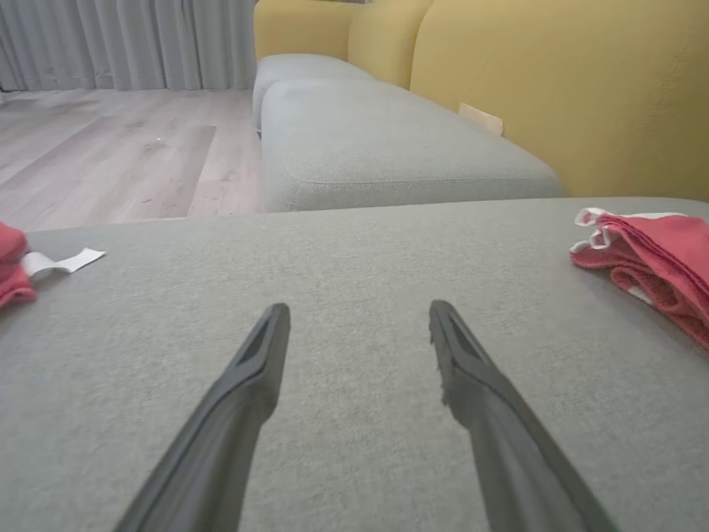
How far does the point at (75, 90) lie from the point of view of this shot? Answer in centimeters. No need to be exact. 305 centimeters
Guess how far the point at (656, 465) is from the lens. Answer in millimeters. 167 millimeters
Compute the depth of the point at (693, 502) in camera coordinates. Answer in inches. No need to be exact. 6 inches
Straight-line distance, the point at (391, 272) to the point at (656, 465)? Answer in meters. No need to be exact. 0.19 meters
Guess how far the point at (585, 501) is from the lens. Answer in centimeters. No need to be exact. 5 centimeters
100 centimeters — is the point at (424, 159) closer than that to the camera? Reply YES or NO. YES
